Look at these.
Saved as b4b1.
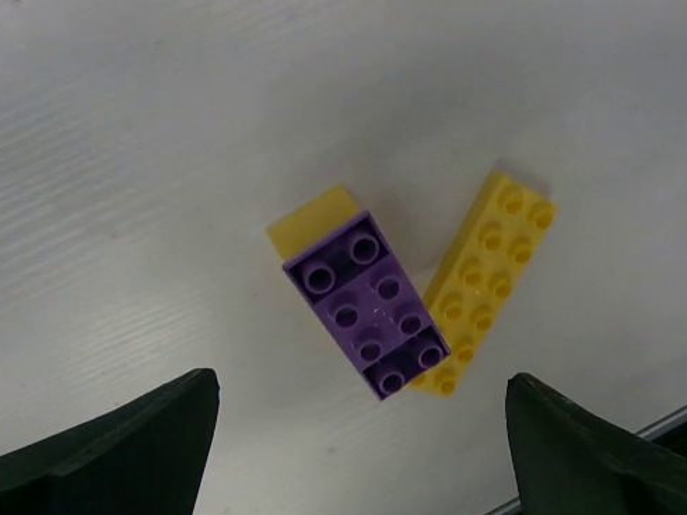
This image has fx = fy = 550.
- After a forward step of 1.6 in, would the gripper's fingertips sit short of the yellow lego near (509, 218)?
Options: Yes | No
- Yes
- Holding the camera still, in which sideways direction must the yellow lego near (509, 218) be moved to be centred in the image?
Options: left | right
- left
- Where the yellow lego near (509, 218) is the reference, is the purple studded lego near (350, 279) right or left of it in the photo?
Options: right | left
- left
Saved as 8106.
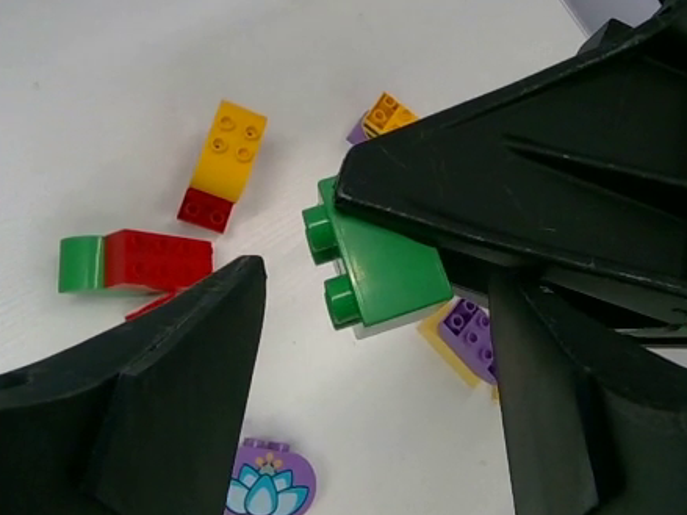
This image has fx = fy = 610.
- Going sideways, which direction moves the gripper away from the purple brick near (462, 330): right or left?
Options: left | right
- left
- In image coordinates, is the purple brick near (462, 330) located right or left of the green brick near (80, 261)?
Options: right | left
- right
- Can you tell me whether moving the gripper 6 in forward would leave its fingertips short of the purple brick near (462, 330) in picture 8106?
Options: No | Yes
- No
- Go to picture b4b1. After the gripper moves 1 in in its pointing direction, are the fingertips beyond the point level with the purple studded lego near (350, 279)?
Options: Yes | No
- No
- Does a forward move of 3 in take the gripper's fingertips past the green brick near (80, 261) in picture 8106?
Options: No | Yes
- No
